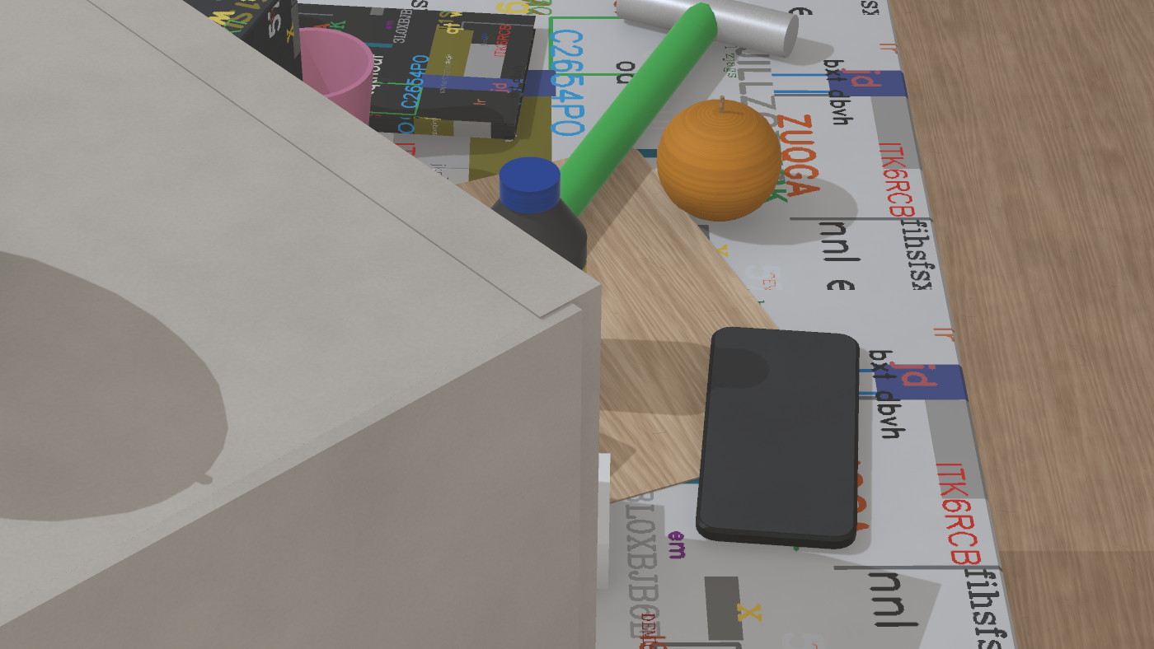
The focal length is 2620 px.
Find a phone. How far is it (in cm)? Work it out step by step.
Location: (781, 439)
Opposite edges: (703, 432), (858, 442)
Size in the image = √((858 − 703)² + (442 − 432)²) = 155 px
Real size ≈ 7.7 cm
Distance = focal length × real size / size in the image = 2620 × 7.7 / 155 = 130.2 cm
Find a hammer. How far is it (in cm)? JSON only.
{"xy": [666, 77], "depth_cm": 153.6}
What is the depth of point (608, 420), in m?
1.325
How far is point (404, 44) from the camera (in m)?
1.586
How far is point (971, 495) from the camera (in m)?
1.284
